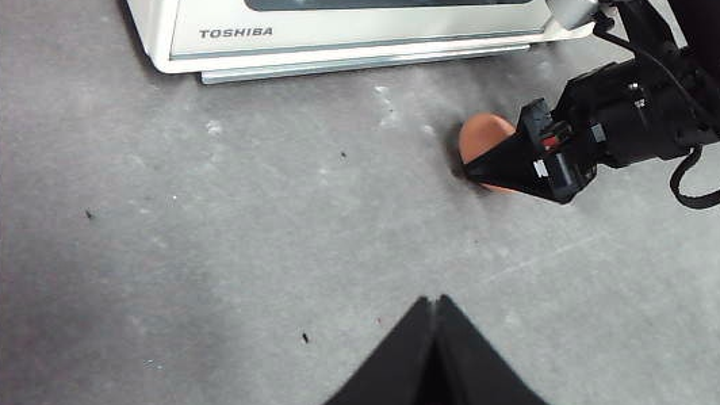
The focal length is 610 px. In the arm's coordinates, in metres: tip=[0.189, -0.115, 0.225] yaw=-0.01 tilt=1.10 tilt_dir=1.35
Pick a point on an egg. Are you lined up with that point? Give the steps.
Egg: at (485, 136)
Spot straight below the gripper: below the picture
Gap right in the picture ~ 0.106 m
Gap up in the picture ~ 0.232 m
Picture right, in the arm's axes = (cos(yaw), sin(yaw)) = (cos(-0.01), sin(-0.01)) = (1.000, -0.010)
Picture up, in the arm's axes = (-sin(yaw), cos(yaw)) = (0.010, 1.000)
Move = gap right * picture right + gap up * picture up = 0.106 * (1.000, -0.010) + 0.232 * (0.010, 1.000) = (0.108, 0.231) m
Target = tip + move = (0.189, -0.115) + (0.108, 0.231) = (0.297, 0.116) m
Length of the move = sqrt(0.108**2 + 0.231**2) = 0.255 m
Lined up (within 0.02 m)? 0.255 >= 0.02, so no
